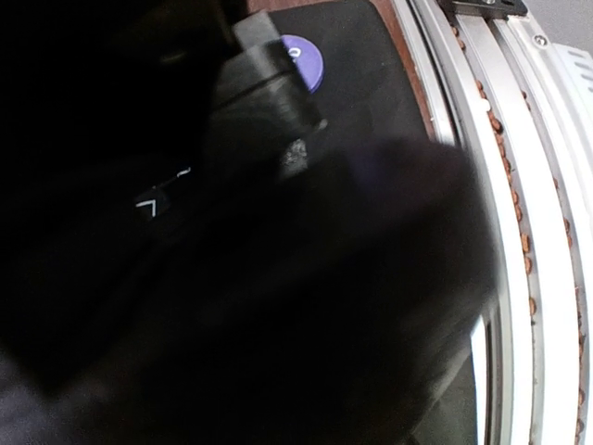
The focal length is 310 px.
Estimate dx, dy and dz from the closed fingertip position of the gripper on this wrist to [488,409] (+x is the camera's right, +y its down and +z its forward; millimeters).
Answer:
(76, 22, 7)

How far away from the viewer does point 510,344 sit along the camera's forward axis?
0.105 metres

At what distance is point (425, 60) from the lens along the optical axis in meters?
0.133

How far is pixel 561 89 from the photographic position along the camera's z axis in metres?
0.120

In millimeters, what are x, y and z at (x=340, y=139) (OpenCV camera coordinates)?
(14, -38, 123)

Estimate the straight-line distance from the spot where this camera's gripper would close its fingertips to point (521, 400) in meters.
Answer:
0.094

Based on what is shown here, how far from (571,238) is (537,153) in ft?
0.144

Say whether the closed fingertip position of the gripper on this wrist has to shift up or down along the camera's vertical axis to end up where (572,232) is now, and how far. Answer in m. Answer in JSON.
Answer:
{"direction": "up", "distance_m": 0.052}

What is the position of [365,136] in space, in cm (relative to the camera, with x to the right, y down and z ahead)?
(2.5, -3.9, 12.2)

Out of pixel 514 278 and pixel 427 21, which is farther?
pixel 427 21

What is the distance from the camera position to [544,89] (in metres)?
0.123

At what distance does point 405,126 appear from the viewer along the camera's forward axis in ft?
0.398

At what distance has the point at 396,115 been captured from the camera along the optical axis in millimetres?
123

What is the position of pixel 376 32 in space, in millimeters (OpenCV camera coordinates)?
(36, -101, 133)

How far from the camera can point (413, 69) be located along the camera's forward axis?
129 mm

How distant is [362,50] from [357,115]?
3.9 centimetres

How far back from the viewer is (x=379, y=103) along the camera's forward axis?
125 mm

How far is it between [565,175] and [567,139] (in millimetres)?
21

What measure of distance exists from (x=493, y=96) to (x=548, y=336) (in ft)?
0.383

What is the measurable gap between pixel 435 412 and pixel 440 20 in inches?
7.59

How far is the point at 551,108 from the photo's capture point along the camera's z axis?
0.398 feet

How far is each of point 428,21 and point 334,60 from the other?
0.218ft

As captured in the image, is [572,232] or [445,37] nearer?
[572,232]

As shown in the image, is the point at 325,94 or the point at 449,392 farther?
the point at 325,94
